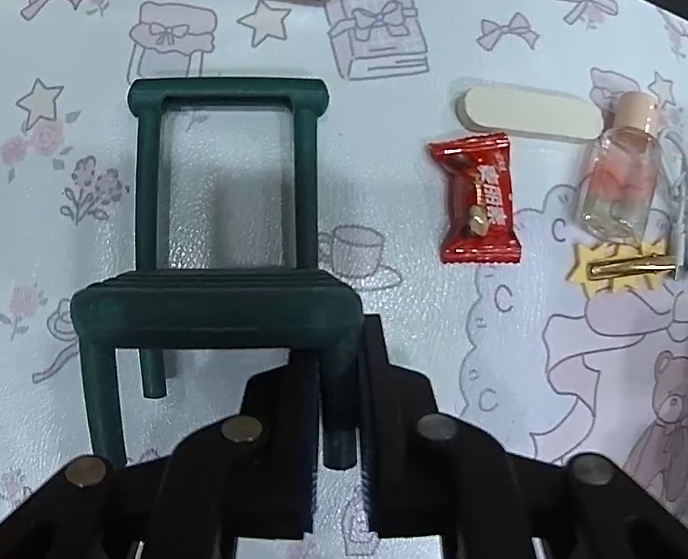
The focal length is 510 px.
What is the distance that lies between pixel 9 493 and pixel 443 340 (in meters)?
0.18

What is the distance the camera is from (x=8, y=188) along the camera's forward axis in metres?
0.15

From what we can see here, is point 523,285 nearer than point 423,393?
No

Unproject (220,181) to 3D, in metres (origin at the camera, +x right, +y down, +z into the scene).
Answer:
(-0.041, -0.032, 0.163)

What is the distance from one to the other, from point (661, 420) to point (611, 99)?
15.3 cm

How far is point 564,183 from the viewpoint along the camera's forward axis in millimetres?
188

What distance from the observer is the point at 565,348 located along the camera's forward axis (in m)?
0.19

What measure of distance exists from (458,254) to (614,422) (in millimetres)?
111

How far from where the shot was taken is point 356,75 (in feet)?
0.57

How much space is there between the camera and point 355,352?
0.10 meters

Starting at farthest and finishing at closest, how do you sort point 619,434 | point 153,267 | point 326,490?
point 619,434 > point 326,490 > point 153,267

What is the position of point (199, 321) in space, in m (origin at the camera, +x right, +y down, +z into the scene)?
(-0.028, 0.009, 0.095)

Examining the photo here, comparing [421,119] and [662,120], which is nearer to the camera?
[421,119]

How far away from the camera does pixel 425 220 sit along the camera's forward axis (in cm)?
17.9

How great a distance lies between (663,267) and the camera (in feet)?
0.61

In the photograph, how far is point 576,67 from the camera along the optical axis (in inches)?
7.55

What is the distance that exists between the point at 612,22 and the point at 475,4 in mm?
78

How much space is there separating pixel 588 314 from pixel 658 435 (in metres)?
0.08

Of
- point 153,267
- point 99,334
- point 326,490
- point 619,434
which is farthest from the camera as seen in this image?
point 619,434

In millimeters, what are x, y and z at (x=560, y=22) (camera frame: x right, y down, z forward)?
(99, -111, 190)

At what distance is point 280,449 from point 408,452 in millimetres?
21

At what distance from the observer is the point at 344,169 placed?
0.17m
